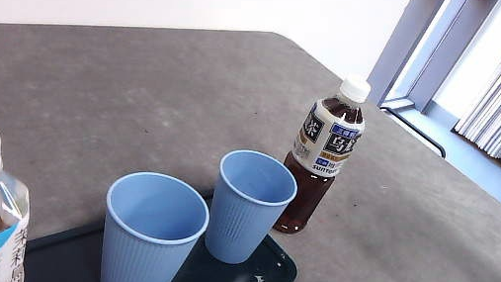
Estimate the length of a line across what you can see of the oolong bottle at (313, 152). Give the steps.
True span ≈ 6.2 cm
Endpoints: (294, 142), (340, 167)
Apparent span = √((340 − 294)² + (167 − 142)²) = 52 px
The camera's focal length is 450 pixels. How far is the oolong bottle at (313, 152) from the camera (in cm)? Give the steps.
Distance = focal length × true span ÷ apparent span = 450 × 6.2 ÷ 52 = 53.7 cm
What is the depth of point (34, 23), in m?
0.732
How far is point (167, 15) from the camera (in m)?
0.909
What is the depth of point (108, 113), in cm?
63.0
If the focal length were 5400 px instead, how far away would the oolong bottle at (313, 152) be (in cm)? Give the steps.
Distance = focal length × true span ÷ apparent span = 5400 × 6.2 ÷ 52 = 643.8 cm
